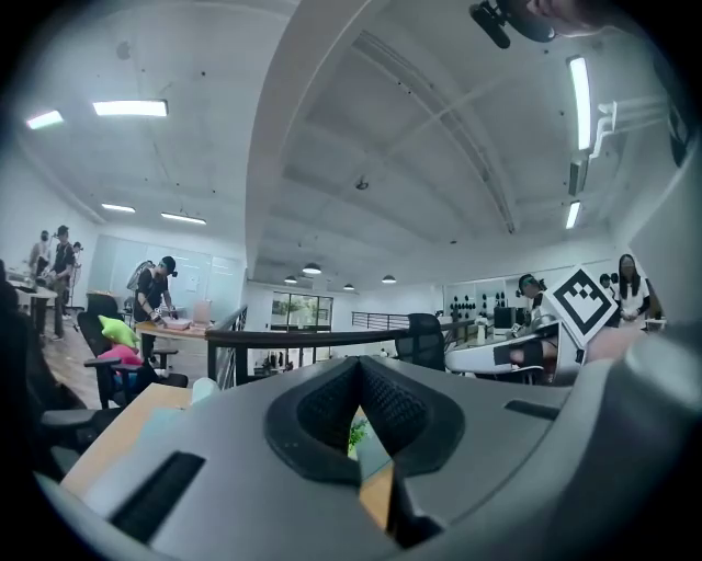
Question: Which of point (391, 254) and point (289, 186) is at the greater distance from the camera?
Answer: point (391, 254)

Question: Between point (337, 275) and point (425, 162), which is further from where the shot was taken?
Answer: point (337, 275)

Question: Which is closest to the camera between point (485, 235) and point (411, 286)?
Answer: point (485, 235)

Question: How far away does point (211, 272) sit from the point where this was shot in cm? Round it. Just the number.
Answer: 374

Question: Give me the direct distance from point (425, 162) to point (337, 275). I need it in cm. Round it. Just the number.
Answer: 627

